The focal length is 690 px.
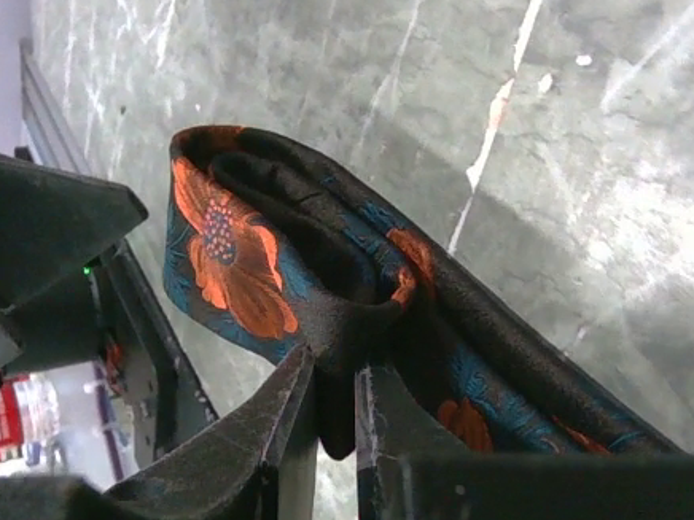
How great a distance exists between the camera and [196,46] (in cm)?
26.2

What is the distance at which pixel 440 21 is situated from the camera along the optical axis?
14.4 centimetres

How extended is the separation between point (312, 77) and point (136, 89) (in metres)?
0.173

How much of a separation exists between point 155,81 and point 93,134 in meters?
0.139

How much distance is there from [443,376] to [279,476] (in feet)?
0.181

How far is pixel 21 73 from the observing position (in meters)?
0.601

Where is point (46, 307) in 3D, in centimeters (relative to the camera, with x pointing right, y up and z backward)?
(-15.9, -2.5, -36.9)

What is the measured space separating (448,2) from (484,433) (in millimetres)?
86

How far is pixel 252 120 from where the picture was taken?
22.8cm

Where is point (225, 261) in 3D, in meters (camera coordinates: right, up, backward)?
(-0.026, 0.000, -0.149)

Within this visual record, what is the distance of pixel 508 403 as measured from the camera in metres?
0.119

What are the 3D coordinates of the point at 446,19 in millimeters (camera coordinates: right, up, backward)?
(21, 50, -143)

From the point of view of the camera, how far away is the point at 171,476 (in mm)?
78

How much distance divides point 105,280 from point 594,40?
325 millimetres

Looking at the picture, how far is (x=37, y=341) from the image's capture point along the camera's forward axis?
0.369 metres

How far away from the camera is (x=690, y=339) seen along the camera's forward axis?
0.343 ft

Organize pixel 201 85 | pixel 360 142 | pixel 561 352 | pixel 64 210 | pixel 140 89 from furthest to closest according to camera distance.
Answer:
pixel 140 89 > pixel 201 85 > pixel 64 210 > pixel 360 142 > pixel 561 352

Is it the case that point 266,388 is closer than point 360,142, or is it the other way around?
point 266,388

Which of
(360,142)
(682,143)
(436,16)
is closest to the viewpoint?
(682,143)

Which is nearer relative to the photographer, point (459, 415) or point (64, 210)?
point (459, 415)

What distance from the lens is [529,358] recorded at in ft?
0.391

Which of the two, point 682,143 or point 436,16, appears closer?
point 682,143

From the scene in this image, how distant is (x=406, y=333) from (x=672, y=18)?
0.070 metres
